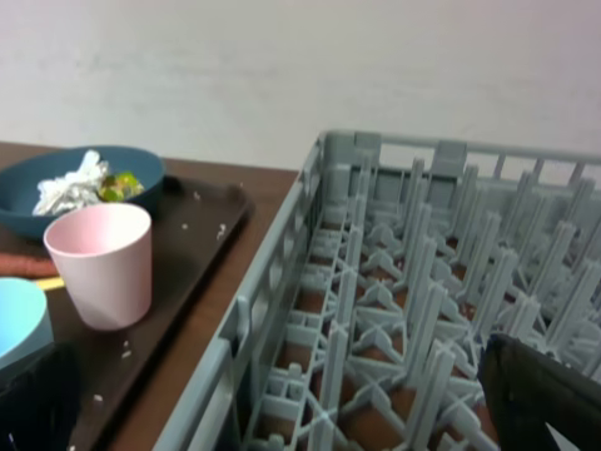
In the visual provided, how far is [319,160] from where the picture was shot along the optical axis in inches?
17.64

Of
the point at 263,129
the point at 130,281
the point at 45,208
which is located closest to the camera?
the point at 130,281

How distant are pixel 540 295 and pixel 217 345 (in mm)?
297

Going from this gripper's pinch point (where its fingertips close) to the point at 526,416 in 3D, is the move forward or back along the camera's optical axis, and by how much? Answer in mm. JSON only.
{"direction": "back", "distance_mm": 17}

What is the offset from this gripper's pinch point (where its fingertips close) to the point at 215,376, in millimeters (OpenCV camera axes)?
(-31, 33, 85)

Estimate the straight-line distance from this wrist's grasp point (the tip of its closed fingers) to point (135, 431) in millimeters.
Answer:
211

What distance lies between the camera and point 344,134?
1.581ft

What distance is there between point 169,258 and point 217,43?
0.323m

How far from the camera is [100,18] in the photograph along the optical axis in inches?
22.09

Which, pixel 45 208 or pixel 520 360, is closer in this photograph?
pixel 520 360

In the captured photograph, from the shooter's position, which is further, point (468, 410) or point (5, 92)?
point (5, 92)

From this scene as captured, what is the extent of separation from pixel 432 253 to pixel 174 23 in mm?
477

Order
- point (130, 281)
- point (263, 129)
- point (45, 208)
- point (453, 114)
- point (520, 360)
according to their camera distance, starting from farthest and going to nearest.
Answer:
1. point (263, 129)
2. point (453, 114)
3. point (45, 208)
4. point (130, 281)
5. point (520, 360)

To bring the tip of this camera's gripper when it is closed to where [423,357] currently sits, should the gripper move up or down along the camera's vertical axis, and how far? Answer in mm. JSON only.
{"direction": "down", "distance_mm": 55}

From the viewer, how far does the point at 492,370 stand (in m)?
0.089

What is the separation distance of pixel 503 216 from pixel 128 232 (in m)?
0.403

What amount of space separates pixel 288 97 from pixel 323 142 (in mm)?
155

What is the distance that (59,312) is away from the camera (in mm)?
334

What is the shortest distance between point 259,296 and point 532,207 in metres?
0.349

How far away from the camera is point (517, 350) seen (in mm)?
84

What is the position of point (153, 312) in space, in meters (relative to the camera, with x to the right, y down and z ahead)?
(-0.127, 0.075, 0.342)

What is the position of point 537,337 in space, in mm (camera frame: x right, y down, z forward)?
(183, 87, 326)

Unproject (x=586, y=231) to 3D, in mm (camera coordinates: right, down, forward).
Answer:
(293, 6, 435)

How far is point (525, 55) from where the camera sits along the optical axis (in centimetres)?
51.4

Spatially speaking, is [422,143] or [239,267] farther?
[422,143]

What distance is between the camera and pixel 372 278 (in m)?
0.390

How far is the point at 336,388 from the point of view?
0.770 ft
